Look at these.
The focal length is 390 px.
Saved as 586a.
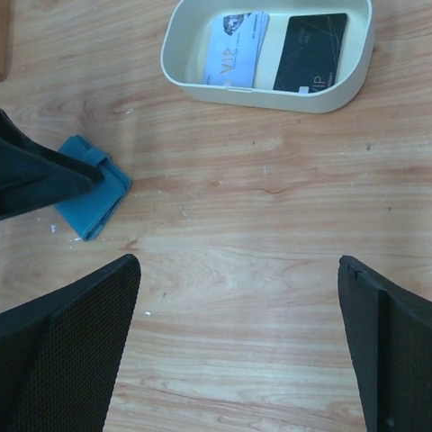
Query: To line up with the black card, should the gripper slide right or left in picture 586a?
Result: right
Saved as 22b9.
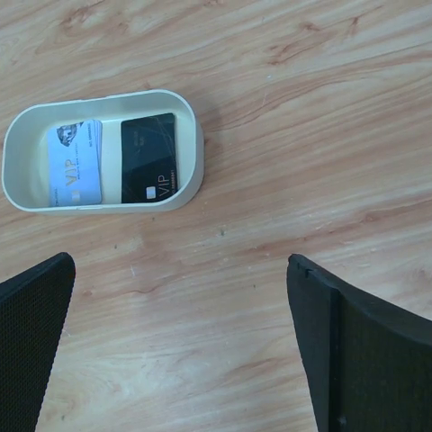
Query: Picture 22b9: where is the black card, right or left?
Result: left
